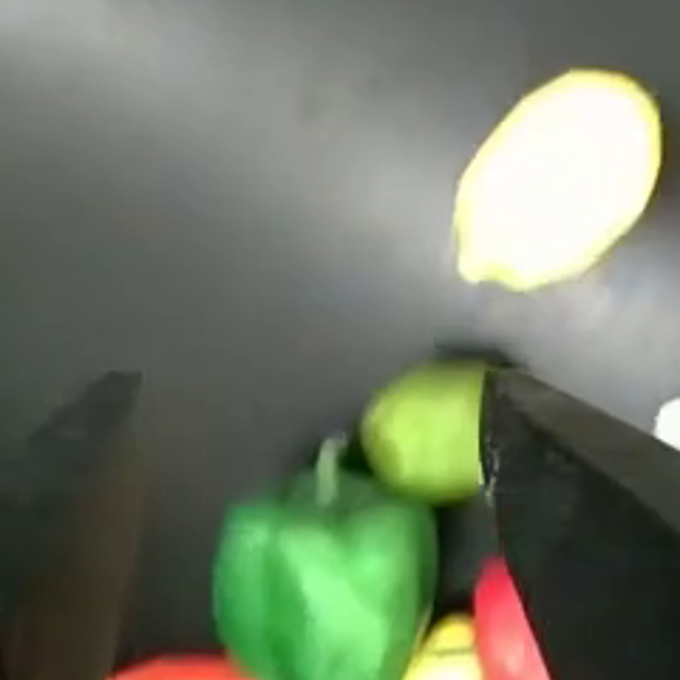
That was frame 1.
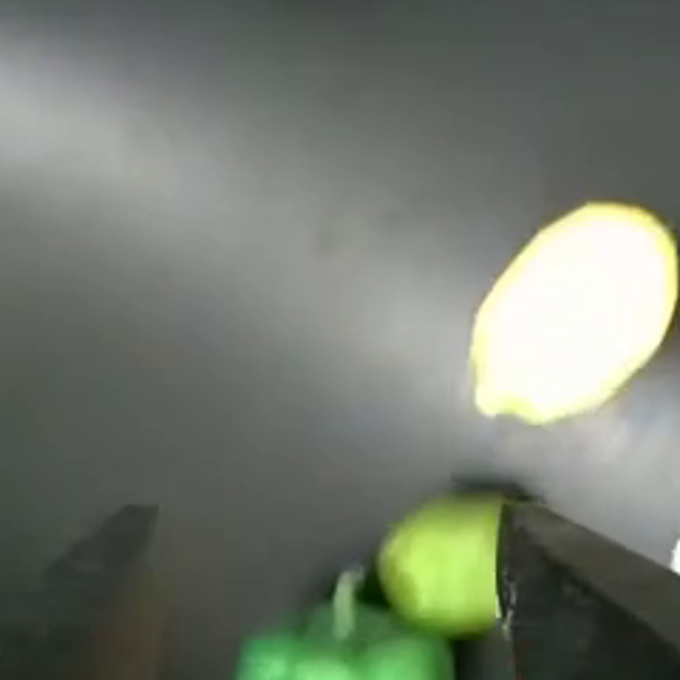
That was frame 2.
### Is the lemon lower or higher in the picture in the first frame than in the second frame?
higher

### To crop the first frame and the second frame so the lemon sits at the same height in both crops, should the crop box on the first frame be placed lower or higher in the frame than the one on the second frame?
higher

